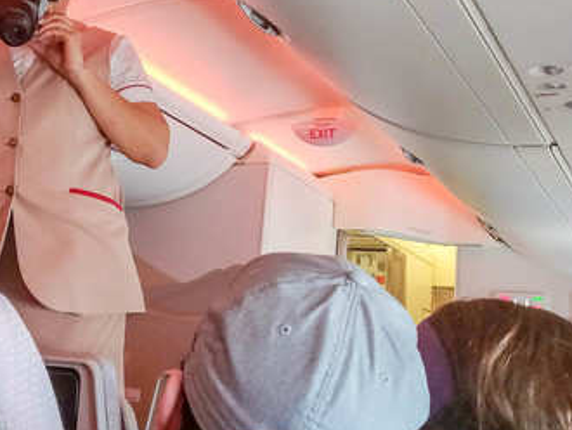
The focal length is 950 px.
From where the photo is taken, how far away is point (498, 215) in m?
7.03

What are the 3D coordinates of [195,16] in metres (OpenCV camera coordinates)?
(-0.46, -1.01, 4.75)

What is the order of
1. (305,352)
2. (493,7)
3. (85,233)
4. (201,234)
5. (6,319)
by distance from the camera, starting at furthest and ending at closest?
(201,234) → (493,7) → (85,233) → (305,352) → (6,319)

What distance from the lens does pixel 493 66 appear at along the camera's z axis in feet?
12.7

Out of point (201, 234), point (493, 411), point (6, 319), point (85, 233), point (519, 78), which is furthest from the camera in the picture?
point (201, 234)

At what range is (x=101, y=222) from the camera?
2073 millimetres

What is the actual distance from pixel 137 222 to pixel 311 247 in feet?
4.65

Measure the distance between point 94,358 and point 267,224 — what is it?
4.64 metres

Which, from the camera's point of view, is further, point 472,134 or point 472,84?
point 472,134

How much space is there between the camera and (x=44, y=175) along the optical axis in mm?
2033

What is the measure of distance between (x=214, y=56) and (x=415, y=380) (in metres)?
4.37

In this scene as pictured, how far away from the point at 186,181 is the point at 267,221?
62 centimetres

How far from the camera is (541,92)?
421cm

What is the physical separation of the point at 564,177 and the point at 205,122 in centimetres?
211

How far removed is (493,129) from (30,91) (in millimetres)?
3172

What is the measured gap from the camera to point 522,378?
1220mm

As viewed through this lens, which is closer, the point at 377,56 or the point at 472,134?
the point at 377,56

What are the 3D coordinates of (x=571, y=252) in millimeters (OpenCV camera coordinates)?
(2348, 296, 8184)

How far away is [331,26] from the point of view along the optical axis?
356 cm

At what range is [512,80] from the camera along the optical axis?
4.07m

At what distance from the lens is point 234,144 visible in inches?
245

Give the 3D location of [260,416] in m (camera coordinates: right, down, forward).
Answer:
(-0.03, 0.22, 1.04)

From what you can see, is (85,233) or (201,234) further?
(201,234)
